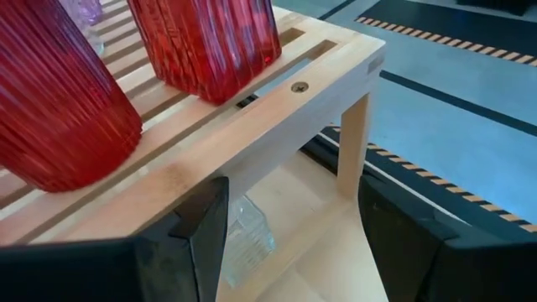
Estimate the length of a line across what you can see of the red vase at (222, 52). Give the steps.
Actual size ≈ 6.8 cm
Endpoints: (148, 52), (280, 52)
Size in the image = 280 − 148 = 132 px
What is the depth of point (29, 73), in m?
0.089
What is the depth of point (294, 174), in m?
0.307
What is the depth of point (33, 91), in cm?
9.1
